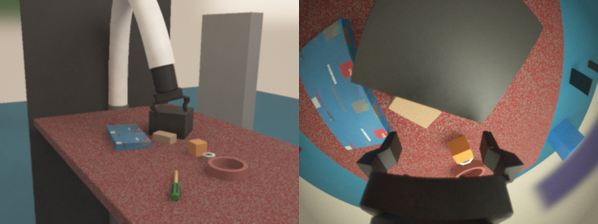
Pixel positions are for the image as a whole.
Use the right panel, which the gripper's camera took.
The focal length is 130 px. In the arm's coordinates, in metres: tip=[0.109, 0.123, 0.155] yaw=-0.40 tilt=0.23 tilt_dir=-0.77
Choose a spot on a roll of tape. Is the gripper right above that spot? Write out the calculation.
Roll of tape: at (468, 167)
Spot straight below the gripper: (431, 106)
Gap right in the image ≈ 0.076 m
Gap up in the image ≈ -0.205 m
Image right, in the arm's axes = (cos(yaw), sin(yaw)) = (cos(-0.40), sin(-0.40)) = (0.921, -0.389)
Image up, in the arm's axes = (-sin(yaw), cos(yaw)) = (0.389, 0.921)
Move = gap right × image right + gap up × image up = 0.076 × (0.921, -0.389) + (-0.205) × (0.389, 0.921) = (-0.010, -0.218) m
New position = tip + move = (0.109, 0.123) + (-0.010, -0.218) = (0.099, -0.095) m
Distance to move = √((-0.010)² + (-0.218)²) = 0.218 m
Lined up (within 0.02 m)? 0.218 ≥ 0.02, so no
